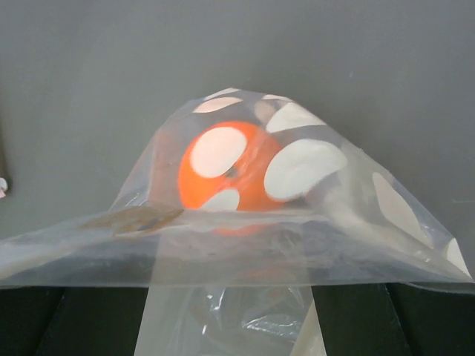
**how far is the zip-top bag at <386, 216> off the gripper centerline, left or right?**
right by 10.5 cm

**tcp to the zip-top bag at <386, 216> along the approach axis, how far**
approximately 2.7 cm

